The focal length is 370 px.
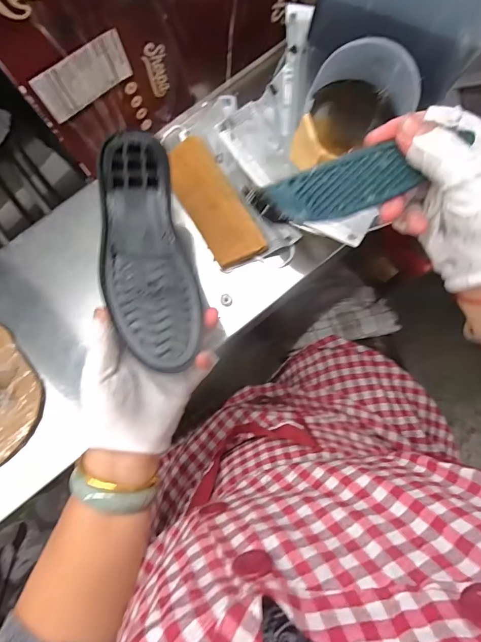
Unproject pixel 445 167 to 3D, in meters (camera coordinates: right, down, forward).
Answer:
(0.111, -0.083, 0.201)

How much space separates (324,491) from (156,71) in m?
0.396

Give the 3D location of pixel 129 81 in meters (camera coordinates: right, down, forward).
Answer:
(-0.102, -0.220, 0.340)

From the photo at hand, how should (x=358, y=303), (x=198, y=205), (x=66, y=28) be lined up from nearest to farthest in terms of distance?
(x=66, y=28) → (x=198, y=205) → (x=358, y=303)

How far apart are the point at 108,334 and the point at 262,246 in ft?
0.597

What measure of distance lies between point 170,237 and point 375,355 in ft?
1.005

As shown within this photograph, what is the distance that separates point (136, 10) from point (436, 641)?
0.444m

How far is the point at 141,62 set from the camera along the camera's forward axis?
1.095ft

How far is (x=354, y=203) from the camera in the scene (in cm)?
23.0

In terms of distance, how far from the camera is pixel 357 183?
0.230m

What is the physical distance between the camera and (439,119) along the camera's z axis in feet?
0.698

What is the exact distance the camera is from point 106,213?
11.54 inches

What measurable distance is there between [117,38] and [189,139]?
0.120 metres

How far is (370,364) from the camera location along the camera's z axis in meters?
0.477

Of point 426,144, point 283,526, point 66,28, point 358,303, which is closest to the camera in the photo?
point 426,144

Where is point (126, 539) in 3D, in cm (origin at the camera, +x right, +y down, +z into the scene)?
(-9.0, 17.2, 29.2)

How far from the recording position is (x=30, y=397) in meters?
0.382

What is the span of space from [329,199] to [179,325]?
0.148 meters

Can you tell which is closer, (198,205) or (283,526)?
(283,526)

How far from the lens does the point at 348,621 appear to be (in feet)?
0.595

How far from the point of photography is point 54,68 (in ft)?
0.957

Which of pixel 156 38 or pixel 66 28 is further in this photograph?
pixel 156 38
